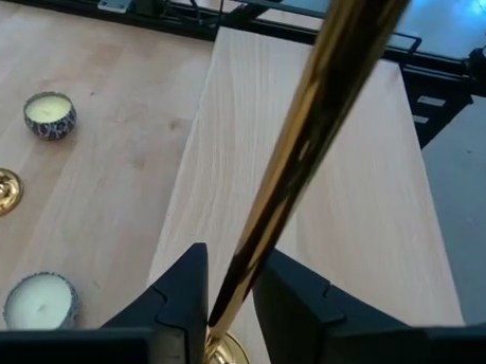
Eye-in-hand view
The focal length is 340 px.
**Question:** Tell me how far the end effector's fingertips are from the gold candlestick at <298, 159>.
**Answer:** 6.1 cm

